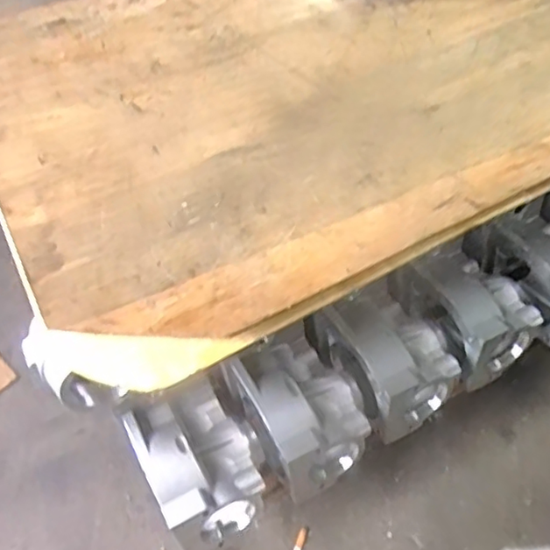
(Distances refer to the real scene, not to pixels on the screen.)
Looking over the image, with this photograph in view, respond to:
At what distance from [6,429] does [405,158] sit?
3.153 feet

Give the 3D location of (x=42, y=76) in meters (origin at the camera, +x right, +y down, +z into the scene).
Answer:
(-0.443, -0.377, 1.113)

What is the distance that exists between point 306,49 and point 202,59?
0.193 meters

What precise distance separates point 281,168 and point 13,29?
0.789 metres

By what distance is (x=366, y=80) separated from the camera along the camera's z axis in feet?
3.232

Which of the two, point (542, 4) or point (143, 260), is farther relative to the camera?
point (542, 4)

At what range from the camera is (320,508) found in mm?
1026

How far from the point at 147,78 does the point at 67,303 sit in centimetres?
54.5

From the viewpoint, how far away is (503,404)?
109.4 cm

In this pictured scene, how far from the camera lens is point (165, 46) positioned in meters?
1.157

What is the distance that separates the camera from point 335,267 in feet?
2.247

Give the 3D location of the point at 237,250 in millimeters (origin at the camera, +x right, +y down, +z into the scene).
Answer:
(-46, -31, 725)

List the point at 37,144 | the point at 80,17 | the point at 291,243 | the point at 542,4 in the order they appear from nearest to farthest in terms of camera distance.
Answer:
1. the point at 291,243
2. the point at 37,144
3. the point at 542,4
4. the point at 80,17

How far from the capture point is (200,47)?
1.137 m

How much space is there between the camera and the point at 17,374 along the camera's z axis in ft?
4.277

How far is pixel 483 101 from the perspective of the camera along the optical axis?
89.8 cm

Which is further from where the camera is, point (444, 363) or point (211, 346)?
point (444, 363)

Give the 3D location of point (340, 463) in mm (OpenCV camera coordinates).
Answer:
(92, 267, 835)

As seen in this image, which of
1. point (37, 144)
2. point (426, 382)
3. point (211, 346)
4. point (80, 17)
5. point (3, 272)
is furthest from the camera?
point (3, 272)

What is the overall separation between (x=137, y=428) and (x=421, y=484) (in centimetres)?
51.0

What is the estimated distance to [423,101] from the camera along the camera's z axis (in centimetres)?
91.5

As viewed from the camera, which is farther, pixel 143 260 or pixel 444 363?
pixel 444 363

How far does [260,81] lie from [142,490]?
2.462 feet
